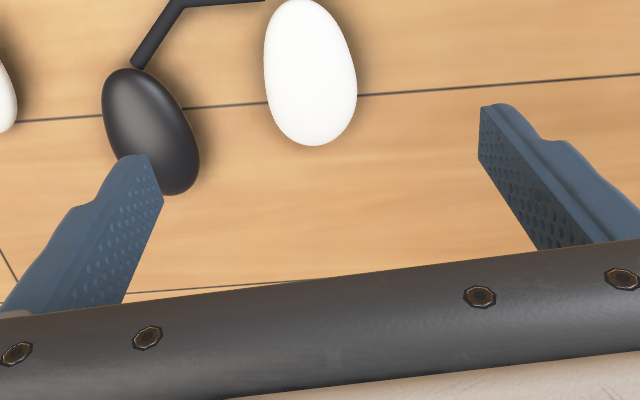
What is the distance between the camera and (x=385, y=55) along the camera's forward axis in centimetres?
26.4

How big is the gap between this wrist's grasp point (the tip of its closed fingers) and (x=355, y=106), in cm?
12.5

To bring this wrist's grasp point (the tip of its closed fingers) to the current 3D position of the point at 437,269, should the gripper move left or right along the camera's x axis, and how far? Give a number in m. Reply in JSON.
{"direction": "right", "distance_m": 0.021}

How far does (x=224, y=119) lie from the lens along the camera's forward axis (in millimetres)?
281

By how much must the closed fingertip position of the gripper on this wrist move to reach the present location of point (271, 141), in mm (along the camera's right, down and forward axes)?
(-28, -20, 127)

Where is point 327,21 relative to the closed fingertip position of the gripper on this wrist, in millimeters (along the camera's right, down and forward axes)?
(5, -73, 71)

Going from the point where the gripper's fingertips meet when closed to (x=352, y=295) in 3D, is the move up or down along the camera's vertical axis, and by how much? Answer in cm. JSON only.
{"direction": "down", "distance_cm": 3.0}

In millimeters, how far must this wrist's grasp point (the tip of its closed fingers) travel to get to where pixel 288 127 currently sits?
109

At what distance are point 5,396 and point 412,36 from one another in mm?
243

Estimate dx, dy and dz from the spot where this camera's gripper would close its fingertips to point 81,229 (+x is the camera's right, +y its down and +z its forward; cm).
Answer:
(-6.0, 2.3, -3.9)

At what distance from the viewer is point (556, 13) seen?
10.03 inches

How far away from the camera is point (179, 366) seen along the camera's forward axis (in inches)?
2.65

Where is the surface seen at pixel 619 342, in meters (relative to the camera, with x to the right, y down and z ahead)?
(0.038, 0.018, 0.061)

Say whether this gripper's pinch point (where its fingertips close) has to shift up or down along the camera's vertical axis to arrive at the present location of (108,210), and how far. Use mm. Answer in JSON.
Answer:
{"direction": "down", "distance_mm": 18}

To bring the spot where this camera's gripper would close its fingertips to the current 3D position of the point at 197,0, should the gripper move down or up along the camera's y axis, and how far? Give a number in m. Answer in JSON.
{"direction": "up", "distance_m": 0.083}

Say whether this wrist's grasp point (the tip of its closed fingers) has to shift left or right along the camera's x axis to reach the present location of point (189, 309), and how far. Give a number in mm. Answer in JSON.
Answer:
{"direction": "left", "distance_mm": 19}

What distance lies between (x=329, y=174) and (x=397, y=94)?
0.215 feet

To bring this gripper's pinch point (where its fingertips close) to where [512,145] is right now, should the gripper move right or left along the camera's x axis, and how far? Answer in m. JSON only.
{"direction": "right", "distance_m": 0.055}

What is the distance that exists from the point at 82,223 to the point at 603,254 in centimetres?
11.9

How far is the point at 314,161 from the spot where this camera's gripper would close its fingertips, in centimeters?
13.6
